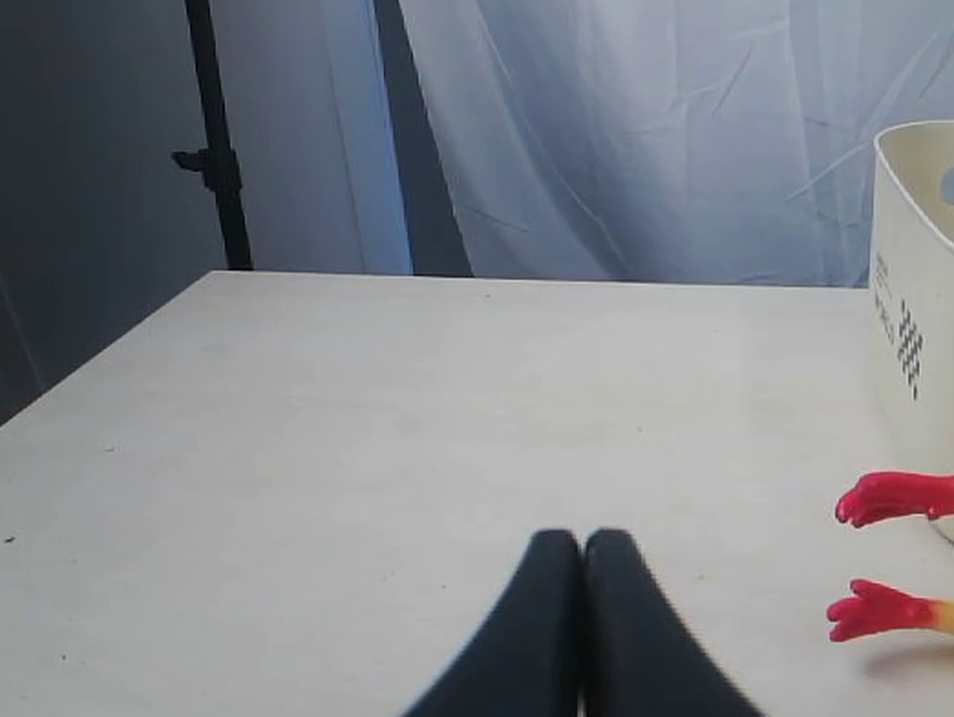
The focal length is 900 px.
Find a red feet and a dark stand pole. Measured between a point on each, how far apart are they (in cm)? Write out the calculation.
Red feet: pixel (879, 608), depth ≈ 34.5 cm
Dark stand pole: pixel (218, 163), depth ≈ 80.6 cm
Gap in the image plane ≈ 50.7 cm
Depth gap = 80.6 - 34.5 = 46.1 cm
Distance = sqrt(gap in the image plane^2 + depth gap^2) = sqrt(50.7^2 + 46.1^2) = 68.5 cm
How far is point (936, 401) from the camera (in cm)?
40.5
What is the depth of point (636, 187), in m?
0.87
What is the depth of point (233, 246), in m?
0.84
